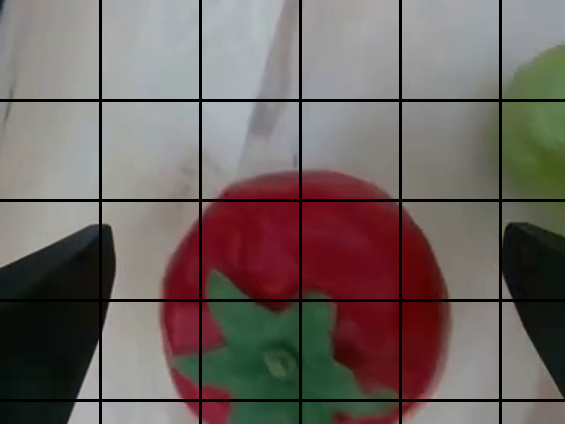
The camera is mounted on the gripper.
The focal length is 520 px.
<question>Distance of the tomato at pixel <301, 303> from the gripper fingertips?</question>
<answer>0.012 metres</answer>
